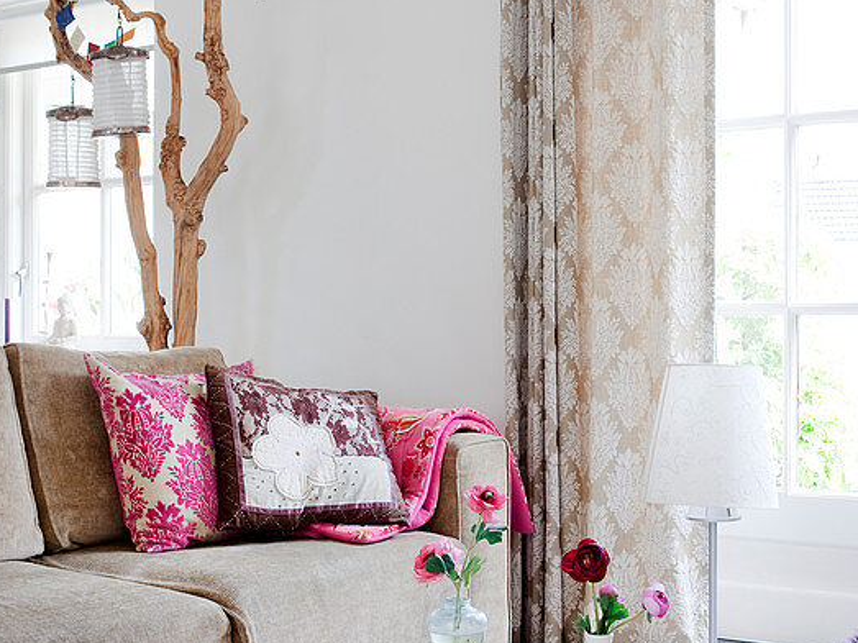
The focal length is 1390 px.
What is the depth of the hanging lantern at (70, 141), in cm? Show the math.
Endpoints: (72, 104), (73, 187)
Real size ≈ 28.7 cm
Size in the image = √((73 - 72)² + (187 - 104)²) = 83 px
Depth = focal length · real size / size in the image = 1390 · 28.7 / 83 = 480.6 cm
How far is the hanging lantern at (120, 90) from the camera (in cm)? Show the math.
Endpoints: (120, 44), (121, 135)
Real size ≈ 28.4 cm
Size in the image = √((121 - 120)² + (135 - 44)²) = 91 px
Depth = focal length · real size / size in the image = 1390 · 28.4 / 91 = 433.8 cm
